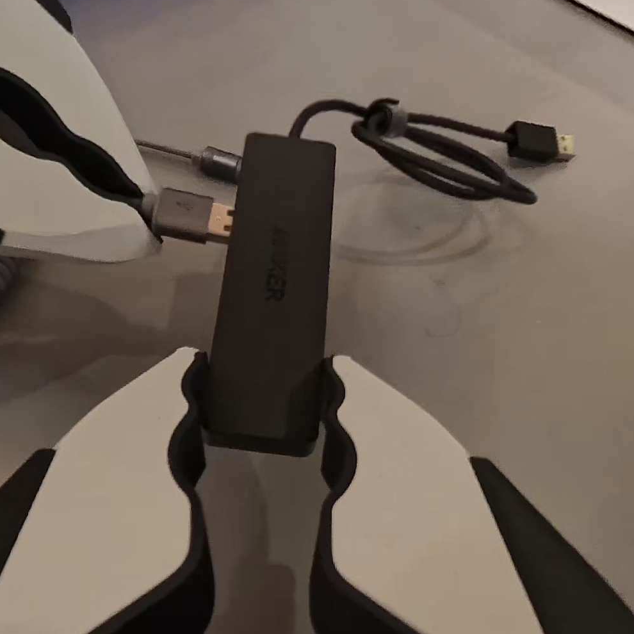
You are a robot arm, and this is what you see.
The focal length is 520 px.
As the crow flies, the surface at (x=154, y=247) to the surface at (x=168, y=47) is 8.4 in.
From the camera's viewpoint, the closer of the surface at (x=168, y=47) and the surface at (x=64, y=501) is the surface at (x=64, y=501).
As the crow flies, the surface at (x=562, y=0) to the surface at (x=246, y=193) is 12.9 in.
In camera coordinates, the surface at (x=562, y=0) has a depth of 15.4 in.
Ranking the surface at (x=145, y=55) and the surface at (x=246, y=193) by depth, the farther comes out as the surface at (x=145, y=55).
